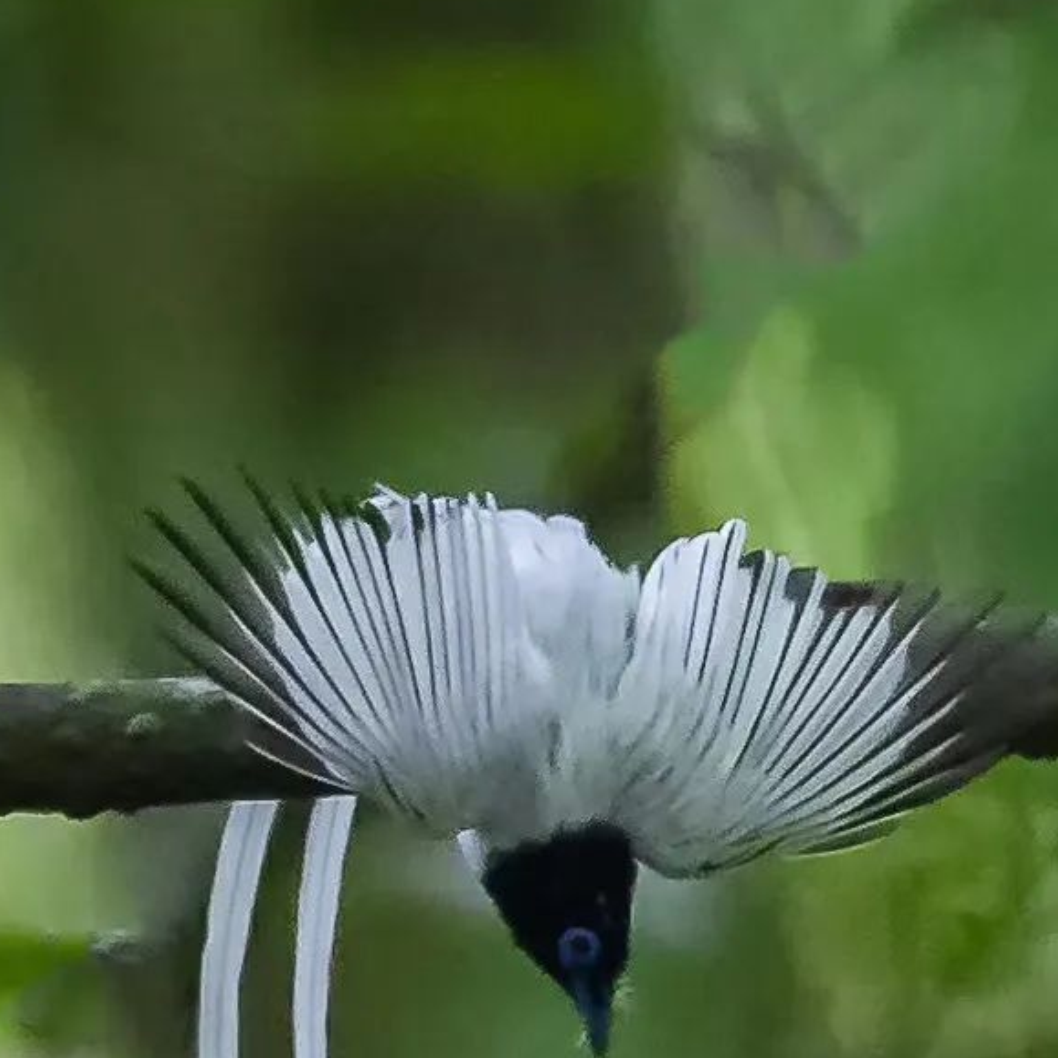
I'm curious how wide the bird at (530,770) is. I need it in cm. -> 14.5 centimeters.
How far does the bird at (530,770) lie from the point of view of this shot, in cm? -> 72.3 centimeters.
